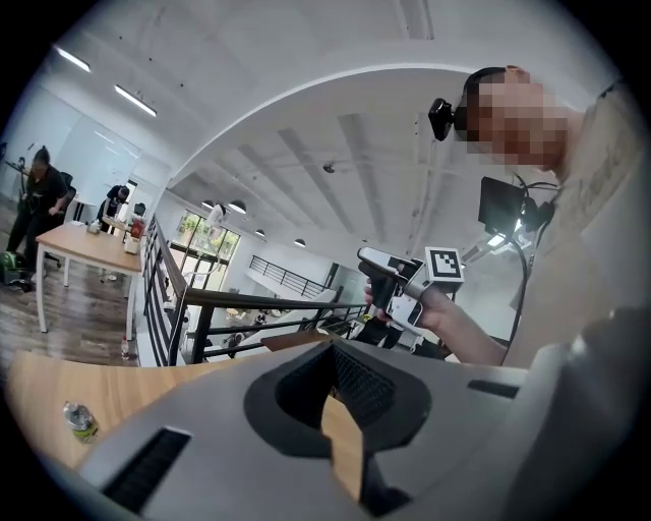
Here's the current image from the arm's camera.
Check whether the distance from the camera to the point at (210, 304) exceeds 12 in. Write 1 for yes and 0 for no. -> 1
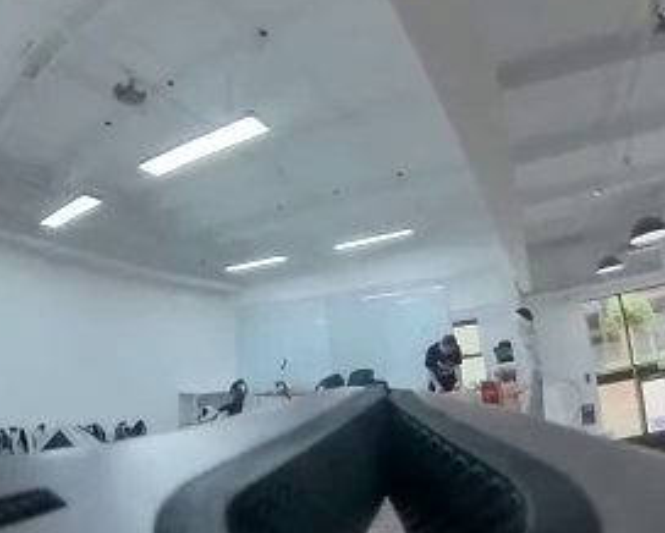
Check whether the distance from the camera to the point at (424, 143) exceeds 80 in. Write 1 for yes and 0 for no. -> 1
